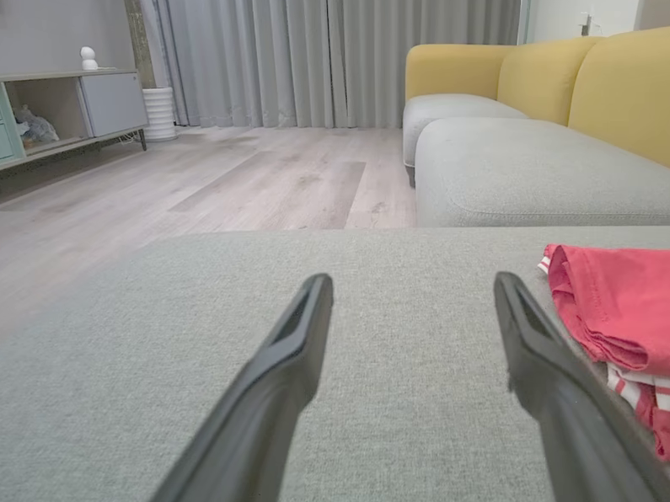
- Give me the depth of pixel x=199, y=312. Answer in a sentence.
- The photo places pixel x=199, y=312 at a depth of 34 cm.
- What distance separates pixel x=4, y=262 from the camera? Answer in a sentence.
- The camera sees pixel x=4, y=262 at a depth of 141 cm.
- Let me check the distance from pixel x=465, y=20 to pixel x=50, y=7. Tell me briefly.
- Straight-line distance, pixel x=465, y=20 to pixel x=50, y=7: 279 cm.
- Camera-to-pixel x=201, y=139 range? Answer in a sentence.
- Pixel x=201, y=139 sits 329 cm from the camera.
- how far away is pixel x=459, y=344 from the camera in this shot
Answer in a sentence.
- Judging by eye, pixel x=459, y=344 is 26 cm from the camera.
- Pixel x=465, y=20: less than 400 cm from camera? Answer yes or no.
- Yes.
